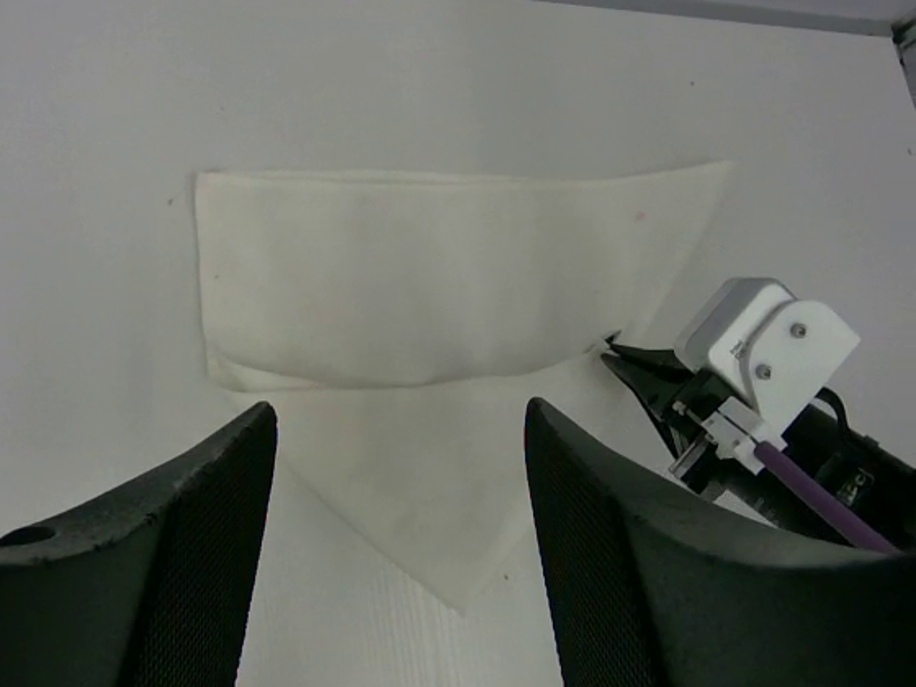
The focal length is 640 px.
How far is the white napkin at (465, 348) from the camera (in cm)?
49.0
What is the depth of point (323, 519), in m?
0.43
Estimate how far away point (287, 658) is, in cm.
40.8
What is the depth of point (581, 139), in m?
0.57
